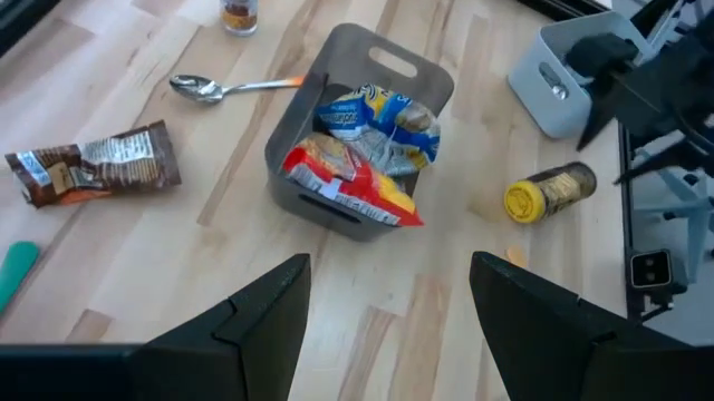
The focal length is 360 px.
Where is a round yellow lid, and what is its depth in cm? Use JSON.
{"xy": [524, 199], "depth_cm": 40.8}
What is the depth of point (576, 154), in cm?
51.1
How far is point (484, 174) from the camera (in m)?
0.45
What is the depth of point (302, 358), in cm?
31.7
